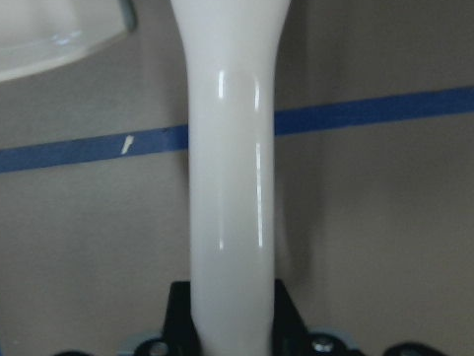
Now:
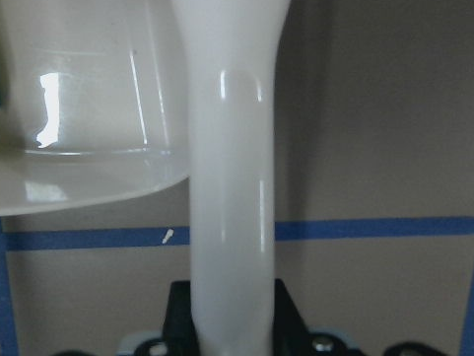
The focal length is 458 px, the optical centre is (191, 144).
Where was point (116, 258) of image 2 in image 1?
[73, 177]
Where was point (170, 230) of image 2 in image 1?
[130, 136]
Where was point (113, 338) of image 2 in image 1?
[86, 275]
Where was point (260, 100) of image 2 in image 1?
moved
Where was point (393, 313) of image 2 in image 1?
[425, 220]
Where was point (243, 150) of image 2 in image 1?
moved
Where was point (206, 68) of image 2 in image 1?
moved
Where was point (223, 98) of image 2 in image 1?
moved
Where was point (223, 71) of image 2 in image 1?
moved
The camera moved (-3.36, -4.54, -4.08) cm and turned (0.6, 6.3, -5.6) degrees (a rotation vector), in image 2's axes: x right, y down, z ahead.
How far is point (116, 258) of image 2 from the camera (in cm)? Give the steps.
Same point in image 1: (73, 177)
Lens distortion: small
With the camera's turn undone = (73, 177) rotated by (-0.6, -6.3, 5.6) degrees = (14, 168)
Parallax in x = 14 - 116 = -102 px
Pixels from centre = 14 - 191 = -177 px
Depth = (focal length × move right - pixels from centre × move ahead) / parallax = (458 × (-3.36) - (-177) × (-4.08)) / (-102) = (-1538.88 - 722.16) / (-102) = -2261.04 / (-102) = 22.2 cm
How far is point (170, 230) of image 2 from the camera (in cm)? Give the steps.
Same point in image 1: (130, 136)
Lens distortion: small
With the camera's turn undone = (130, 136) rotated by (-0.6, -6.3, 5.6) degrees = (79, 132)
Parallax in y = 132 - 230 = -98 px
Pixels from centre = 132 - 144 = -12 px
Depth = (focal length × move down - pixels from centre × move ahead) / parallax = (458 × (-4.54) - (-12) × (-4.08)) / (-98) = (-2079.32 - 48.96) / (-98) = -2128.28 / (-98) = 21.7 cm
